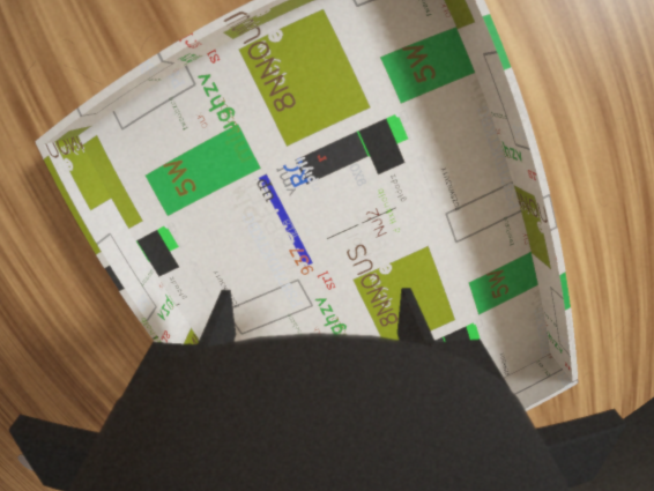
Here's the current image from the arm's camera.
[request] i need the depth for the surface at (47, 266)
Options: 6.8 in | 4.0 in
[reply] 6.8 in
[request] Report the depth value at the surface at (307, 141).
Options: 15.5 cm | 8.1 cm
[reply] 15.5 cm
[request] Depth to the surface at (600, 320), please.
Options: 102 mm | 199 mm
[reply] 199 mm
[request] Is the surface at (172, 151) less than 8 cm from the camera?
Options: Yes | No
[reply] No
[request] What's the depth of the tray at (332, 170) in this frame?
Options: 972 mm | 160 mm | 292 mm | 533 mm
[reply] 160 mm
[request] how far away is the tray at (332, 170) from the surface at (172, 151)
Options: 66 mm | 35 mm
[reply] 66 mm
